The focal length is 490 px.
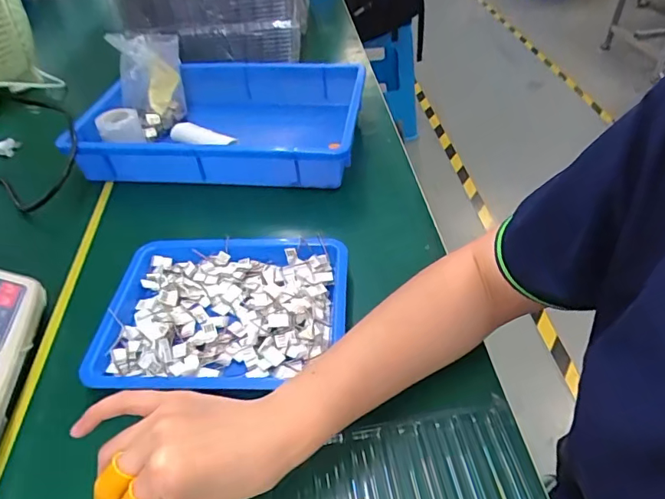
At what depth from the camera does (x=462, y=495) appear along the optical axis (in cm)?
34.2

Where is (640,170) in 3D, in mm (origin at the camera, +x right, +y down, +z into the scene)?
(158, -41, 252)

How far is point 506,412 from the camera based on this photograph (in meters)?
0.385

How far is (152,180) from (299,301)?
305 mm

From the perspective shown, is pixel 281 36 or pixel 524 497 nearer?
pixel 524 497

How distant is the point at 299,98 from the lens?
760mm

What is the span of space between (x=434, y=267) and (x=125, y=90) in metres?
0.535

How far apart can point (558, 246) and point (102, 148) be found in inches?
20.78

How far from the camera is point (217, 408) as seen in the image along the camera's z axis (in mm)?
317

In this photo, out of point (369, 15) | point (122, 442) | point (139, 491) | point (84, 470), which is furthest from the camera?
point (369, 15)

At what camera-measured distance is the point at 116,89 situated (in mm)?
706

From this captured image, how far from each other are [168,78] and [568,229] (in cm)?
61.9

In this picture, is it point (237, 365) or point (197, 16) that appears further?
point (197, 16)

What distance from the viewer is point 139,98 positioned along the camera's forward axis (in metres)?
0.722

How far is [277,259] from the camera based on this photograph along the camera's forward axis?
0.510 meters

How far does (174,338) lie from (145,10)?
0.626 meters

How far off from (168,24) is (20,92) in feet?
0.886

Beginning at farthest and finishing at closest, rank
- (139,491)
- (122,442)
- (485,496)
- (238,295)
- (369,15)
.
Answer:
(369,15) → (238,295) → (485,496) → (122,442) → (139,491)

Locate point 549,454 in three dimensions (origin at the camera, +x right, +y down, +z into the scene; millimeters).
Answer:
(483, 456, 1095)

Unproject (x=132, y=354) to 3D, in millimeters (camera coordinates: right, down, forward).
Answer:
(-175, 92, 431)

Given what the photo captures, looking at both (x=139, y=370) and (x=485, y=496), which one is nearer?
(x=485, y=496)

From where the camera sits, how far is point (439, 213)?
6.338ft

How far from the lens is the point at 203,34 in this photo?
0.839 metres
